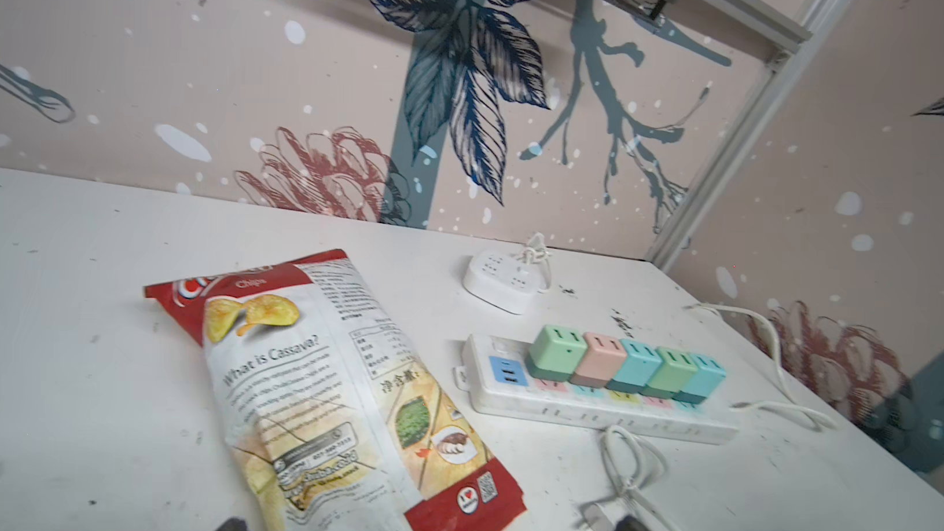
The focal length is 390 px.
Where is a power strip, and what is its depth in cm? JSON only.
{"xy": [505, 391], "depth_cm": 35.1}
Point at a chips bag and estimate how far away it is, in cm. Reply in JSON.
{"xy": [385, 493], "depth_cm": 25.6}
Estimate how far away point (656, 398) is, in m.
0.410
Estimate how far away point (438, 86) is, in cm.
58.0
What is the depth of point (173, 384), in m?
0.294
